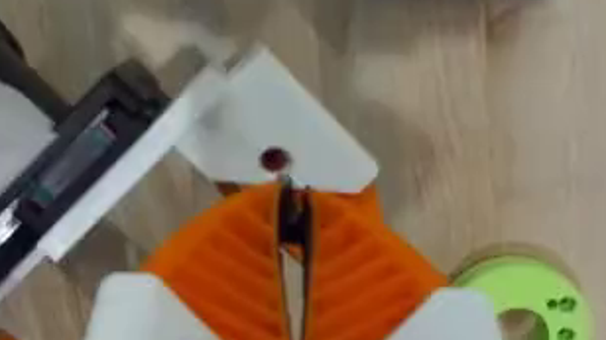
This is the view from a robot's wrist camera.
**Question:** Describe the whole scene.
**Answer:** An orange ribbed gripper with white mounts points up from the bottom of the view, with its fingertips at a white angular piece that has a dark round hole. To the left is a black and white device set at a slant, and at the lower right is a bright green round part with holes. Everything is over a light wood-look surface, and the picture is rather blurry.

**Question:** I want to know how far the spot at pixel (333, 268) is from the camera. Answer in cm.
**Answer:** Looks like 17.1 cm.

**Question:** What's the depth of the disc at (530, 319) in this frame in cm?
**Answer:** It's roughly 42.6 cm from the lens.

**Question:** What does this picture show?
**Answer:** It shows a close view of an orange gripper at a white part above a wood-look surface, with a black and white device and a round green part nearby.

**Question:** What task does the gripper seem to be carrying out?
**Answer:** It seems to be gripping or reaching for a white part with a hole in it.

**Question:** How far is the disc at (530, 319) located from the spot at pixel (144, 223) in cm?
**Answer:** I'd say 23.2 cm.

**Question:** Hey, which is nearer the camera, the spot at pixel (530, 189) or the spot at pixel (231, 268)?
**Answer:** The spot at pixel (231, 268) is nearer.

